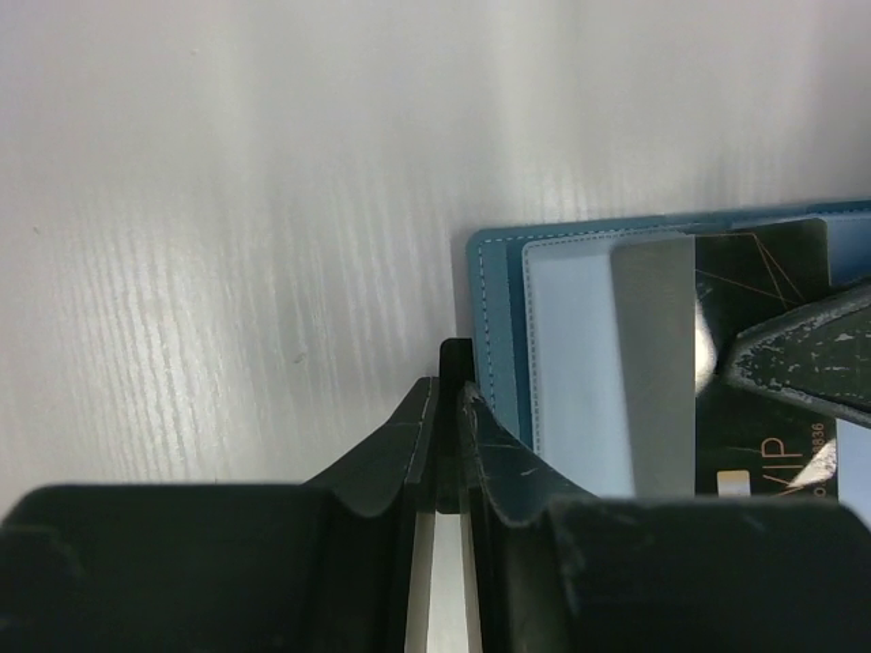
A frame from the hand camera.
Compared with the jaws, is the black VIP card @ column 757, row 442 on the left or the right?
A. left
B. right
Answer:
B. right
